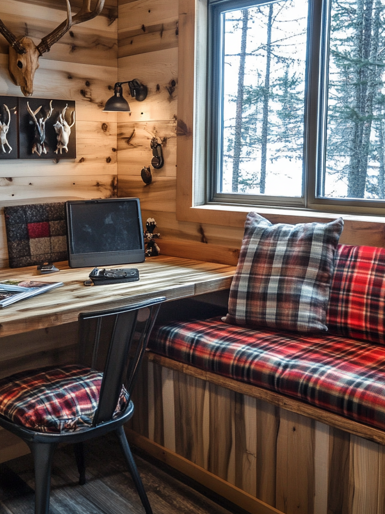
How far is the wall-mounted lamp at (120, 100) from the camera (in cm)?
302.9
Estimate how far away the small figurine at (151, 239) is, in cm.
303.7
